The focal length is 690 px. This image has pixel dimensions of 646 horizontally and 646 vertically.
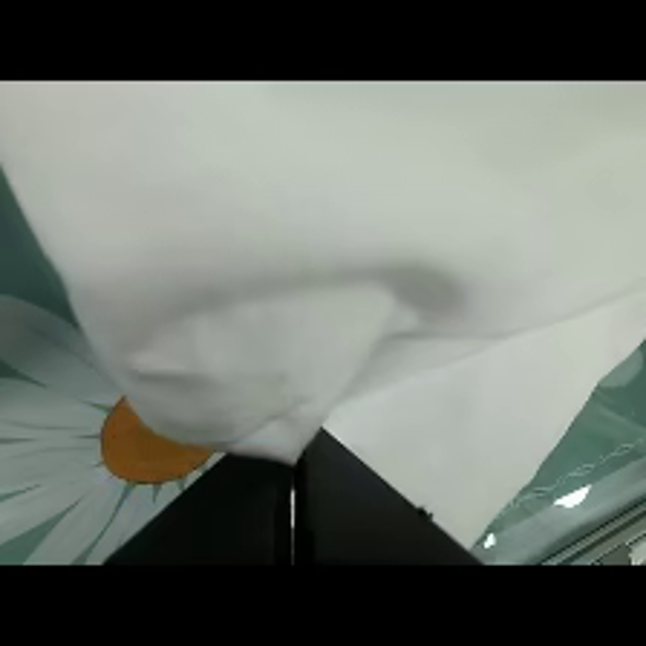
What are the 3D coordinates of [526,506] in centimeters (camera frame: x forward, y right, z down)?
(33.0, 10.7, 8.2)

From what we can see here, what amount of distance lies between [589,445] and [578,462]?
1.1cm

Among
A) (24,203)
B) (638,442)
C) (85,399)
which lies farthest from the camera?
(638,442)

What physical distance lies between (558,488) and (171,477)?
0.233 m

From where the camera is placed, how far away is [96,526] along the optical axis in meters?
0.174

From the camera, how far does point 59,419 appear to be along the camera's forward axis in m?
0.151

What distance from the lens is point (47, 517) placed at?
0.163 meters

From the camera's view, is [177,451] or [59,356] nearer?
[59,356]

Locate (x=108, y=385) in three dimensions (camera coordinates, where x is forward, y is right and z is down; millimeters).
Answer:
(153, -43, 11)

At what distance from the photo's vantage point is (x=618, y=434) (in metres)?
0.353

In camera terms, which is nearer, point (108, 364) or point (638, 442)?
point (108, 364)

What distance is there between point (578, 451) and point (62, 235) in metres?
0.281

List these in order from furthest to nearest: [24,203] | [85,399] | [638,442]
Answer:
1. [638,442]
2. [85,399]
3. [24,203]

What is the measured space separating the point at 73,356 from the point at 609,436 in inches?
11.45

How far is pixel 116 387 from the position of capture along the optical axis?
0.506ft

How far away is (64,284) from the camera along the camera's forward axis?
0.440 feet

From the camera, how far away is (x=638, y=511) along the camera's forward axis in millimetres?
438

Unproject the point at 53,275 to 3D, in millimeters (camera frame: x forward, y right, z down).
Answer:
(132, -47, -11)

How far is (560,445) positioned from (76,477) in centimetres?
23.1

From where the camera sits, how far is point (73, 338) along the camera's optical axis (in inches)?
5.59

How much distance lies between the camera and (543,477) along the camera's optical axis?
12.78 inches
